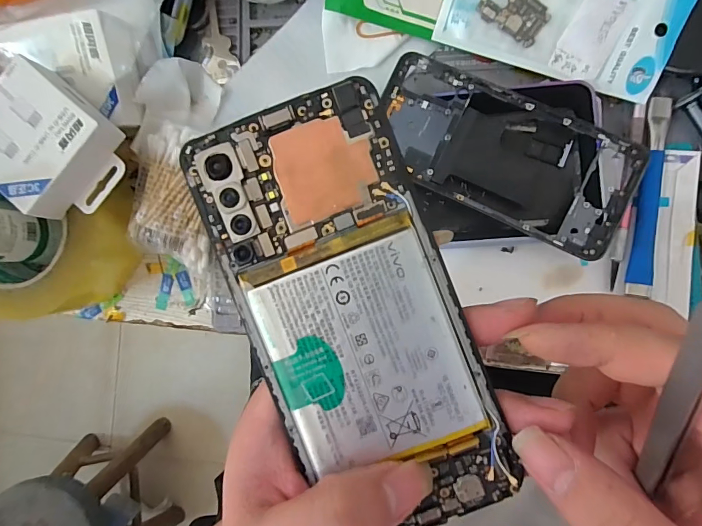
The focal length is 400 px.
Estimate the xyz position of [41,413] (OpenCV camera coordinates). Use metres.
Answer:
(-0.864, 0.422, 1.157)

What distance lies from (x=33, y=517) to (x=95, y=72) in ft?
3.114

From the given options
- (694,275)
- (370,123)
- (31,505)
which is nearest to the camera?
(370,123)

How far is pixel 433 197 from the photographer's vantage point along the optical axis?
0.257 meters

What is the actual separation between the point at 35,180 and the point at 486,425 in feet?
0.890

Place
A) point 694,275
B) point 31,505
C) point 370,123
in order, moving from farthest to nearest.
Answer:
point 31,505
point 694,275
point 370,123

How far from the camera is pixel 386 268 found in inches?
5.37

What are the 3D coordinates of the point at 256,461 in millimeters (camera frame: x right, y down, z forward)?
(-33, 69, 141)

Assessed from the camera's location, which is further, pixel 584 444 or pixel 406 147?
pixel 406 147

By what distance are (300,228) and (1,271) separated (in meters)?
0.273

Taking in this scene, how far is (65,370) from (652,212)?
4.463 ft

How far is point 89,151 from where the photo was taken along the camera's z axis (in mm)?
243

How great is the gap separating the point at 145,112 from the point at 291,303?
220 millimetres

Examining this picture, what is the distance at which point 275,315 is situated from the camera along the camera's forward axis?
5.42 inches

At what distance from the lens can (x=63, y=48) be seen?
259 millimetres

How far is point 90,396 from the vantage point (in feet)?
3.662

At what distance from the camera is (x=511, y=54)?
25.5 cm

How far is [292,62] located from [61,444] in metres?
1.292

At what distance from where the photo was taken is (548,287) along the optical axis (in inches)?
10.01

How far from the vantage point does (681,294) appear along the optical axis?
24.3 centimetres

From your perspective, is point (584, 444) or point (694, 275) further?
point (694, 275)

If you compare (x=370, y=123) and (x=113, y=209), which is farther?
(x=113, y=209)

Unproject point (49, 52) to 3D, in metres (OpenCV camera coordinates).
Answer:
(-0.192, -0.135, 0.261)
